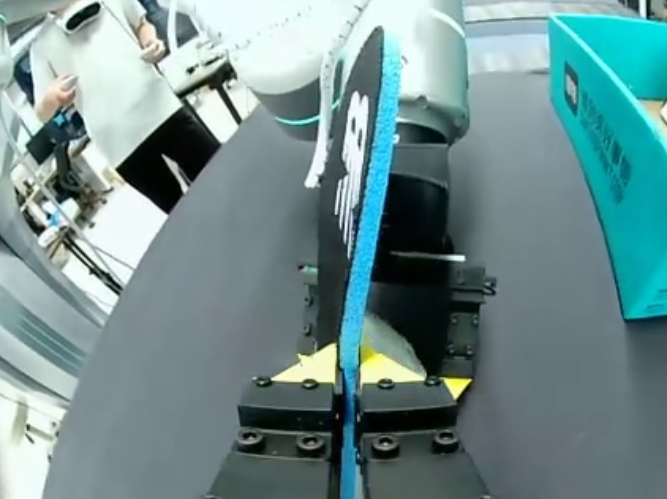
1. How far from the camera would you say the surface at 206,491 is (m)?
0.231 m
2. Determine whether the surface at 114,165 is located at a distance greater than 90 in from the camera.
no
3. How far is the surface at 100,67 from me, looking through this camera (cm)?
81.9 cm
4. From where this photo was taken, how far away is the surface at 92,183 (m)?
3.326 m
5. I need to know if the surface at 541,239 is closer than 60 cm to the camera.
yes
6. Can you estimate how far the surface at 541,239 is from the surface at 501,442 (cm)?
19.0 cm
